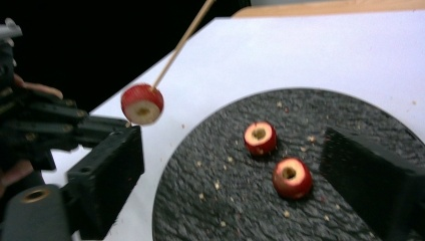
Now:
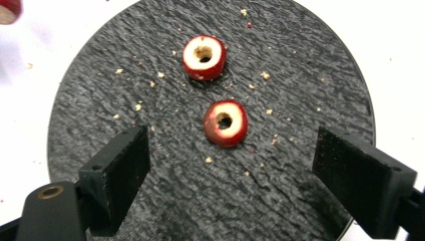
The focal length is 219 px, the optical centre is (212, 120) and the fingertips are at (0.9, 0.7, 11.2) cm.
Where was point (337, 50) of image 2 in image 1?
[360, 106]
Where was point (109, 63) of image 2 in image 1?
[190, 161]
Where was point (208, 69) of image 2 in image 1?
[266, 143]
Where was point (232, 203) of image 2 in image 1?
out of view
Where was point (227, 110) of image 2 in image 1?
[290, 163]
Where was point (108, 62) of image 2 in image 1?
[189, 161]
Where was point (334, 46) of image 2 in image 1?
[356, 104]
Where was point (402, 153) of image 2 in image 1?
out of view
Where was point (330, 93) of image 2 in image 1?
[371, 135]
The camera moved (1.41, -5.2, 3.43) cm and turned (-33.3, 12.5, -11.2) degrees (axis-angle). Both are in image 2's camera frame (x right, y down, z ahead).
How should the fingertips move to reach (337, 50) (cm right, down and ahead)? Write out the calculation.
Same point in image 1: (360, 106)
Lens distortion: small
With the camera's turn undone = (360, 106) rotated by (33.3, -12.5, 11.2) degrees = (330, -2)
Disparity in y = -2 - 50 = -52 px
Pixels from centre = -2 - 120 = -122 px
Depth = (focal length · move down - pixels from centre · move ahead) / disparity = (219 · (-5.2) - (-122) · 3.43) / (-52) = (-1138.8 - (-418.46)) / (-52) = -720.34 / (-52) = 13.9 cm
Right of the camera = (x - centre x) · depth / focal length = (337 - 212) · 13.9 / 219 = 7.9 cm
Down from the camera = (y - centre y) · depth / focal length = (50 - 120) · 13.9 / 219 = -4.4 cm
From the fingertips = (right, down, depth) - fingertips = (7.9, -4.4, 13.9) - (0.9, 0.7, 11.2) = (7.0, -5.1, 2.7) cm
Between the fingers? no
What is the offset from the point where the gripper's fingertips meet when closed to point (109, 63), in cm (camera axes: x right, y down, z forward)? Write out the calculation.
Same point in image 1: (190, 161)
Lens distortion: small
With the camera's turn undone = (190, 161) rotated by (33.3, -12.5, 11.2) degrees = (140, 16)
Disparity in y = 16 - 63 = -47 px
Pixels from centre = 16 - 120 = -104 px
Depth = (focal length · move down - pixels from centre · move ahead) / disparity = (219 · (-5.2) - (-104) · 3.43) / (-47) = (-1138.8 - (-356.72)) / (-47) = -782.08 / (-47) = 16.6 cm
Right of the camera = (x - centre x) · depth / focal length = (109 - 212) · 16.6 / 219 = -7.8 cm
Down from the camera = (y - centre y) · depth / focal length = (63 - 120) · 16.6 / 219 = -4.3 cm
From the fingertips = (right, down, depth) - fingertips = (-7.8, -4.3, 16.6) - (0.9, 0.7, 11.2) = (-8.7, -5.0, 5.4) cm
Between the fingers? no
